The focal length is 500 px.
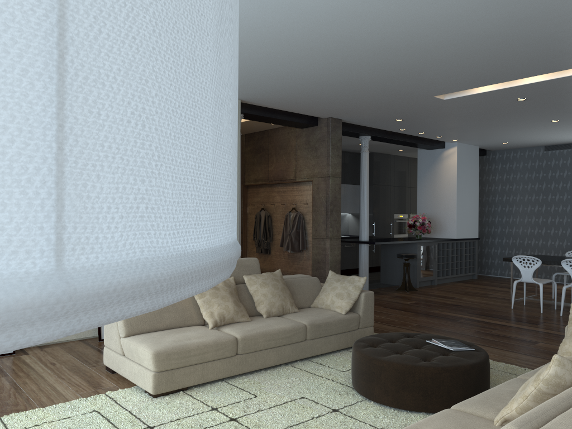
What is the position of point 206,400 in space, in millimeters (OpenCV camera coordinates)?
(-583, 1375, 3656)

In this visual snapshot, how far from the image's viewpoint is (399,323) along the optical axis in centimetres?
645

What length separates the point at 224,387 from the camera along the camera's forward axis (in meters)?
3.93

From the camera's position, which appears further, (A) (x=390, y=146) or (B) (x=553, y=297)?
(A) (x=390, y=146)

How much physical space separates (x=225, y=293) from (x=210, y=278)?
14.7 feet

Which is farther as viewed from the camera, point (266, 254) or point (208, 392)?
point (266, 254)

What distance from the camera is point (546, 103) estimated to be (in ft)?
22.6

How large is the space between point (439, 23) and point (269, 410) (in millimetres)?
3328

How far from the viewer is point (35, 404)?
3608 millimetres

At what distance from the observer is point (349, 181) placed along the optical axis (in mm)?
12324

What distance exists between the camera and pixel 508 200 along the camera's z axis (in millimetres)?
11548

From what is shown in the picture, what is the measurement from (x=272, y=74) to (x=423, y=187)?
6520 millimetres

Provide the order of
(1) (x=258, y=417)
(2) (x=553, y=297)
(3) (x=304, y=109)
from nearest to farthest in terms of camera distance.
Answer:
1. (1) (x=258, y=417)
2. (3) (x=304, y=109)
3. (2) (x=553, y=297)

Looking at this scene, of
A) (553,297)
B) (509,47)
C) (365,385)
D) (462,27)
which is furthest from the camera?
(553,297)

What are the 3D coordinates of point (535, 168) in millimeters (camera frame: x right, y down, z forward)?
(5585, -1019, 11093)

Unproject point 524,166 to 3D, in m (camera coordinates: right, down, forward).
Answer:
(5.42, -1.09, 11.28)

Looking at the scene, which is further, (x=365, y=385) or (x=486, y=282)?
(x=486, y=282)

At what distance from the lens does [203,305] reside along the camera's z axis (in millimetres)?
4442

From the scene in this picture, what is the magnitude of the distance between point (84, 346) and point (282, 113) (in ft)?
14.5

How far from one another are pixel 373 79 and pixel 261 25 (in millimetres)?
2036

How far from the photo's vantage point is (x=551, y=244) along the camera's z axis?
1082cm

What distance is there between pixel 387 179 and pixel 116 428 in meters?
10.4

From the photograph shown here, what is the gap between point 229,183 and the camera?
253 mm
